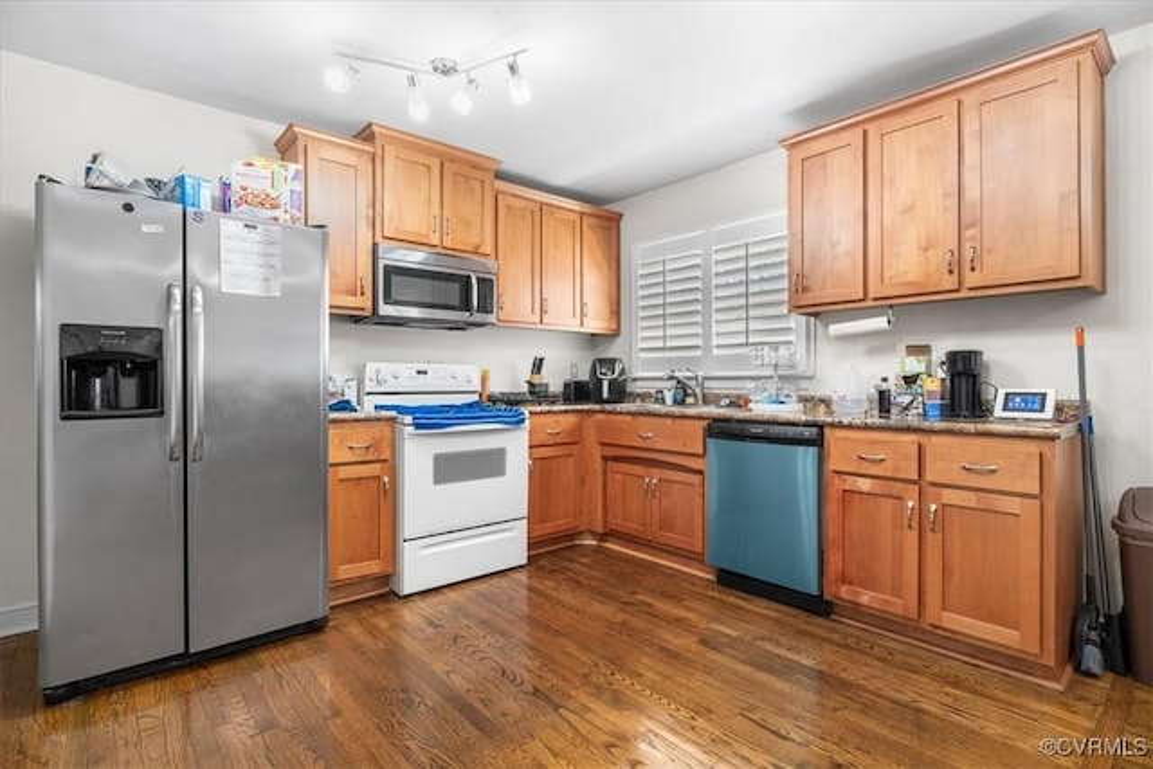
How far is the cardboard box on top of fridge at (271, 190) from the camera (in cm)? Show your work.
Edge pixels: (229, 190), (304, 190)
Real size ≈ 32.4 cm
Size in the image = 304 - 229 = 75 px
Focal length ≈ 580 px
Depth = focal length * real size / size in the image = 580 * 32.4 / 75 = 250.6 cm
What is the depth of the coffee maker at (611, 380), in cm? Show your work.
Edge pixels: (608, 356), (608, 403)
Real size ≈ 34.2 cm
Size in the image = 403 - 356 = 47 px
Depth = focal length * real size / size in the image = 580 * 34.2 / 47 = 422.0 cm
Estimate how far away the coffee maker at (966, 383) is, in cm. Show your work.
Edge pixels: (963, 349), (964, 418)
Real size ≈ 30.8 cm
Size in the image = sqrt((964 - 963)^2 + (418 - 349)^2) = 69 px
Depth = focal length * real size / size in the image = 580 * 30.8 / 69 = 258.9 cm
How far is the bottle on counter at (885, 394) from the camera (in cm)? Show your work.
Edge pixels: (883, 376), (886, 418)
Real size ≈ 21.1 cm
Size in the image = sqrt((886 - 883)^2 + (418 - 376)^2) = 42 px
Depth = focal length * real size / size in the image = 580 * 21.1 / 42 = 291.4 cm
